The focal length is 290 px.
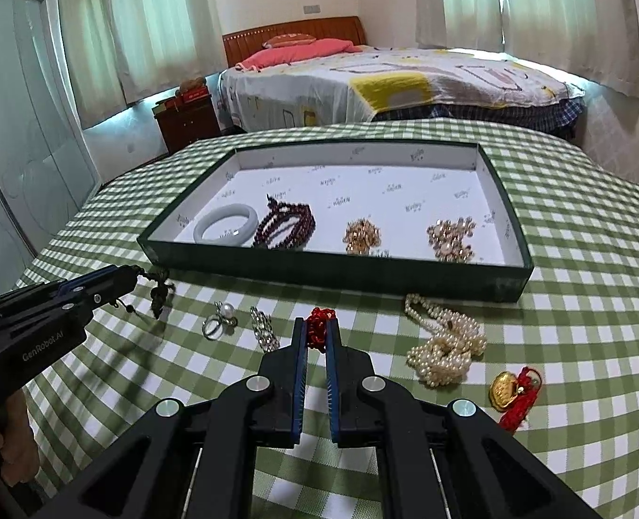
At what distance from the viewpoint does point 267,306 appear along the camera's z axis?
208mm

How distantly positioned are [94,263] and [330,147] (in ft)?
1.13

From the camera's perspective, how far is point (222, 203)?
335 mm

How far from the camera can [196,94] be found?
1.80 metres

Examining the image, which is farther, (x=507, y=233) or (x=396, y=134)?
(x=396, y=134)

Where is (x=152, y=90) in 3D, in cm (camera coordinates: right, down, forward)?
(-136.2, -137.8, 178.3)

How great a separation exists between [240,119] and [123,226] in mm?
1602

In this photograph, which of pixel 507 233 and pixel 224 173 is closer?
pixel 507 233

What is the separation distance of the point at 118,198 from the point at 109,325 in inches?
14.12

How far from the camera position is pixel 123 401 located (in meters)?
0.15

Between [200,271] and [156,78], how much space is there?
8.020 feet

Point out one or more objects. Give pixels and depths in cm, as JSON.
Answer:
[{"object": "red knotted charm", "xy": [318, 327], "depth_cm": 11.6}]

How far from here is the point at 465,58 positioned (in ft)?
3.62

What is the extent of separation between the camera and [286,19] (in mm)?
1980

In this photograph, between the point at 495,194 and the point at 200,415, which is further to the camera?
the point at 495,194

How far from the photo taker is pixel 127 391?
0.16 m

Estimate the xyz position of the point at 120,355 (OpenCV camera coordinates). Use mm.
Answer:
(-162, 79, 186)

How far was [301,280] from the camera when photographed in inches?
8.43
